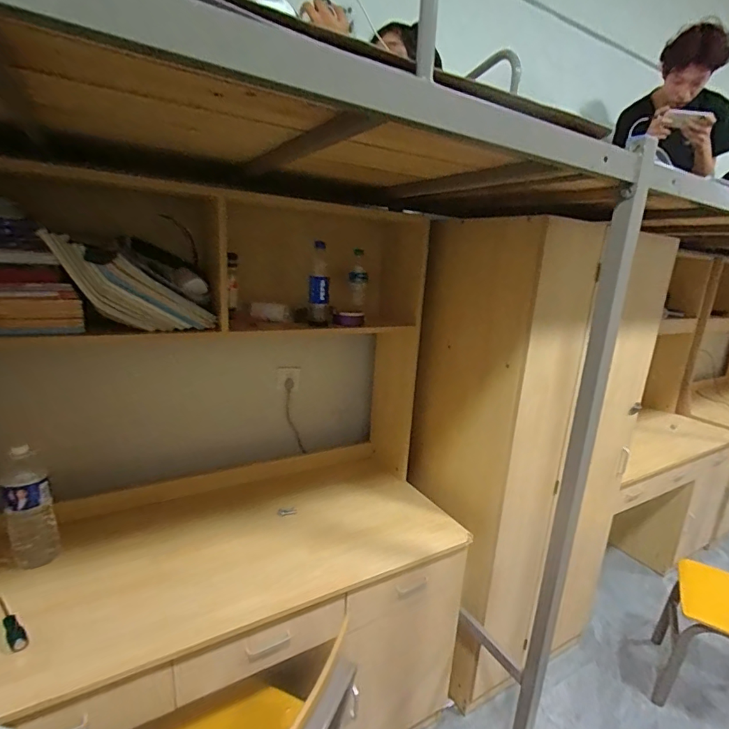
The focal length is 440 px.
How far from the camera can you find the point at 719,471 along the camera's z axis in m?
1.996

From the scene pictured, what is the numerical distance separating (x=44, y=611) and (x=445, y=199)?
140.1cm

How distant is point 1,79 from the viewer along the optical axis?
65.8 centimetres

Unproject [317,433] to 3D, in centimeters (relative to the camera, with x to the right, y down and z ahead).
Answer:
(-16.5, 25.5, 161.2)

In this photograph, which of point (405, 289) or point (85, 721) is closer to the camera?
point (85, 721)

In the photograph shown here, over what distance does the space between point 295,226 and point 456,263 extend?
49.2 cm

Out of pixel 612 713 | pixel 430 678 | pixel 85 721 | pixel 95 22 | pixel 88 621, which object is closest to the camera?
pixel 95 22

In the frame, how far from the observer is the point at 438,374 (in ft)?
4.616

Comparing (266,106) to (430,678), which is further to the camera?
(430,678)

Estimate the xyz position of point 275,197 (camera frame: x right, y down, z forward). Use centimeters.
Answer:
(-21.6, -41.2, 110.9)

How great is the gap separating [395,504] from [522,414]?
472 mm

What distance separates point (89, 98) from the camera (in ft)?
2.163

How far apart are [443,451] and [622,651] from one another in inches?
43.95

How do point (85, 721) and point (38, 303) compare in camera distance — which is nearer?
point (85, 721)

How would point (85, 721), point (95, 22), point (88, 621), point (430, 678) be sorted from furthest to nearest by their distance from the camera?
point (430, 678) > point (88, 621) > point (85, 721) > point (95, 22)

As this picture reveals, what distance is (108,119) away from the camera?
733 mm

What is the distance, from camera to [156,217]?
3.610 ft

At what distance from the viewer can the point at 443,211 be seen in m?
1.372

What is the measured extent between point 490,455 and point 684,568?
0.968m

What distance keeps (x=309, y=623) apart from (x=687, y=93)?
2.151m

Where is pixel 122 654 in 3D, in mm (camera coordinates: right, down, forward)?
(-452, 547, 834)

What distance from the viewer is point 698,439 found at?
1928 millimetres

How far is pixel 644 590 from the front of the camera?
6.396ft
